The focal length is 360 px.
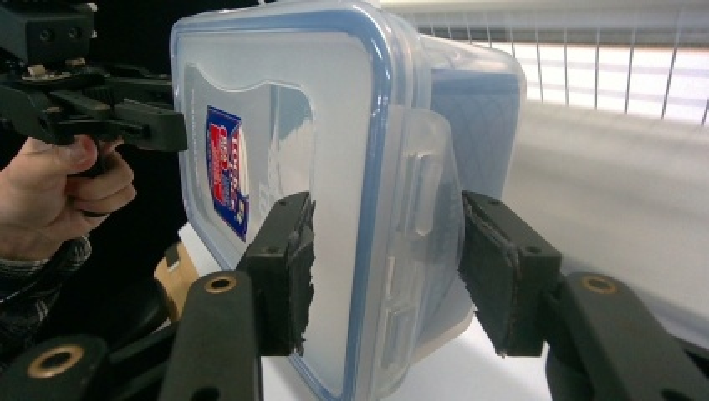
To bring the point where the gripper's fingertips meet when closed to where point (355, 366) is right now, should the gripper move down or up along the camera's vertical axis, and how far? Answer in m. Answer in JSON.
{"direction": "down", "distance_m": 0.038}

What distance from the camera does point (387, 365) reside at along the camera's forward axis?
0.101 meters

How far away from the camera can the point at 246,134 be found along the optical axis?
17.5 centimetres

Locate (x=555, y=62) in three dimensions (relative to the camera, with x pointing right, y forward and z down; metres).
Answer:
(0.205, 0.365, -0.139)

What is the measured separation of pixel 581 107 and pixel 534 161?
77 millimetres

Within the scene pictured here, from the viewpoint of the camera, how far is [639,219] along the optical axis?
0.254m

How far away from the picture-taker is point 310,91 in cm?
10.4

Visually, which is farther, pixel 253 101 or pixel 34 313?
pixel 34 313

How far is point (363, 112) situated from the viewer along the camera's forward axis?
8.5cm

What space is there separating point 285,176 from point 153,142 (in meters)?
0.112

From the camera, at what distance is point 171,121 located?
0.201m

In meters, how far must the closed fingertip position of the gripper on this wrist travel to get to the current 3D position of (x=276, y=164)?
0.060

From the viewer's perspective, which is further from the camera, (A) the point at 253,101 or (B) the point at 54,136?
(B) the point at 54,136

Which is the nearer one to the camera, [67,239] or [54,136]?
[54,136]

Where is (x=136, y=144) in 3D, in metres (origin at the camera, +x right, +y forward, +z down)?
(-0.127, 0.211, -0.033)

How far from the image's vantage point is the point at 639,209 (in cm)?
25.8

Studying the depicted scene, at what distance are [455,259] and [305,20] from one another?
77 millimetres

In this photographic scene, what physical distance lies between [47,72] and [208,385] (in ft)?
0.913

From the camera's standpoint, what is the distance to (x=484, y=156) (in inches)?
4.63

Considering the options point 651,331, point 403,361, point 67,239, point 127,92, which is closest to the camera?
point 651,331

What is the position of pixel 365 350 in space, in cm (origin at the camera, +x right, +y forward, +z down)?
(0.3, 9.5, 3.9)

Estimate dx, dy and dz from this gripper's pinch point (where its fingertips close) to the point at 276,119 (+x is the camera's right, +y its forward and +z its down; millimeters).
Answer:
(-38, 27, -38)

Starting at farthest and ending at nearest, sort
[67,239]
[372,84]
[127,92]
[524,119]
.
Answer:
1. [524,119]
2. [67,239]
3. [127,92]
4. [372,84]

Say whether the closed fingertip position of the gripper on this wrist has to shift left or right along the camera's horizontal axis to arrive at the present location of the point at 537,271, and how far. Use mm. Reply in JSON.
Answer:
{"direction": "right", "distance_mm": 27}

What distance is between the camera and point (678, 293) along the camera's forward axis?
0.712 feet

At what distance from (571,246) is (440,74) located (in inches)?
8.92

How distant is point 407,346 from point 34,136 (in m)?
0.238
